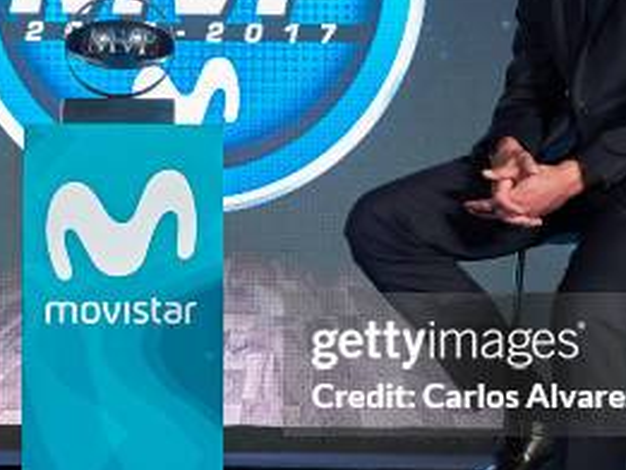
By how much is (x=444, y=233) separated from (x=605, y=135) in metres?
0.42

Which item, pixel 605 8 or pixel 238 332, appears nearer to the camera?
pixel 605 8

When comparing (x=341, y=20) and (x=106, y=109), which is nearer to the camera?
(x=106, y=109)

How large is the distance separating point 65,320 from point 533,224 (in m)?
0.92

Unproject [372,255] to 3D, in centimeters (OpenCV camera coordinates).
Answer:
(12, 4, 410)

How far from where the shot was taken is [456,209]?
4.12 meters

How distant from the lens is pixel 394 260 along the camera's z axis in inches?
161

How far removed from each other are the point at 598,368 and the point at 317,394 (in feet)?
5.83

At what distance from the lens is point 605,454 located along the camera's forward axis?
12.2 feet

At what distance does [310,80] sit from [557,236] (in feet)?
5.87

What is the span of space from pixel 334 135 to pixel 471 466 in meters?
1.34

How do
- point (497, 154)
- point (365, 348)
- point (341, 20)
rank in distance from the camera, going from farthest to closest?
point (341, 20)
point (365, 348)
point (497, 154)

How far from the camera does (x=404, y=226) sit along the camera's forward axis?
13.4 feet

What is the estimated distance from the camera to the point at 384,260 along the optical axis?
4095mm

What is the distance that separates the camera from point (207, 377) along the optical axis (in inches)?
160

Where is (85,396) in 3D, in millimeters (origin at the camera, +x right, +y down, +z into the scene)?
(-442, 315, 4030)

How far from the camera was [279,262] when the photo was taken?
5.71 m

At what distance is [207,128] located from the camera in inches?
159

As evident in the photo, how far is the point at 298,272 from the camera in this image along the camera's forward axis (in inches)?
225

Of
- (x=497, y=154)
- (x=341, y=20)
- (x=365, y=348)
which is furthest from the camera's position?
(x=341, y=20)

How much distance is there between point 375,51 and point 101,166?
1861mm

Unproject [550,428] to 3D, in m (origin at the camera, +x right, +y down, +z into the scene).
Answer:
(0.44, 0.36, 3.89)

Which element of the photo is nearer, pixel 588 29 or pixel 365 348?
pixel 588 29
